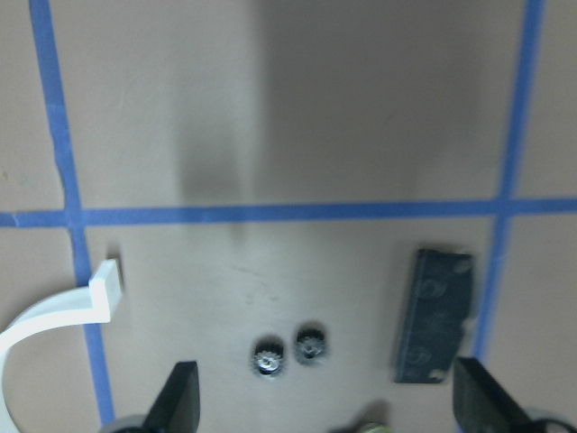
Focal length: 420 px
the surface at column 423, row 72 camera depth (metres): 0.230
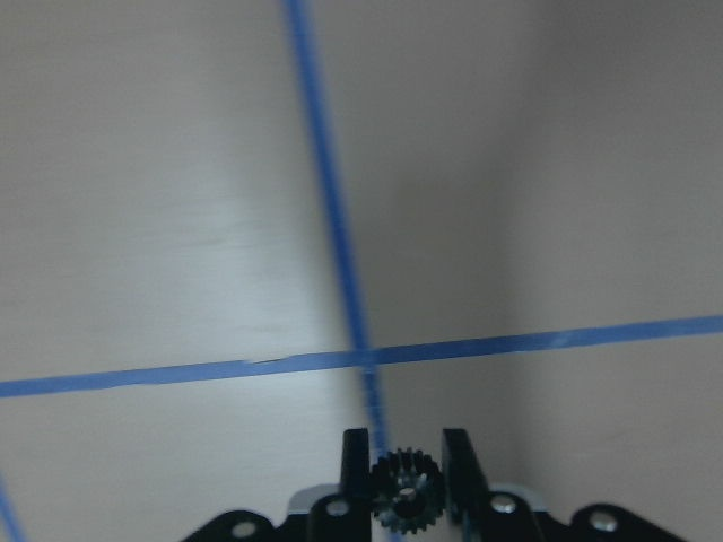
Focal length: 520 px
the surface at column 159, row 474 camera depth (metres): 0.349
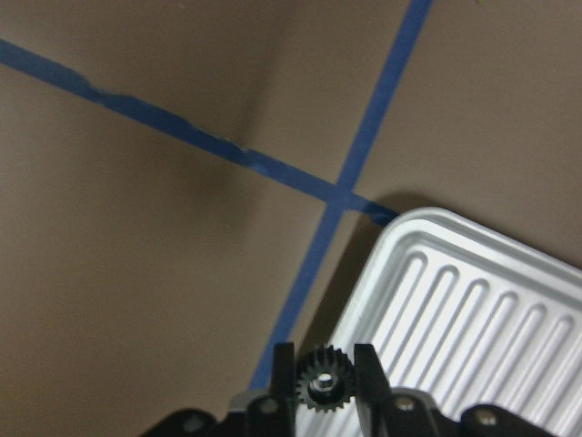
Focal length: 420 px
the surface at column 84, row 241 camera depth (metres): 0.216
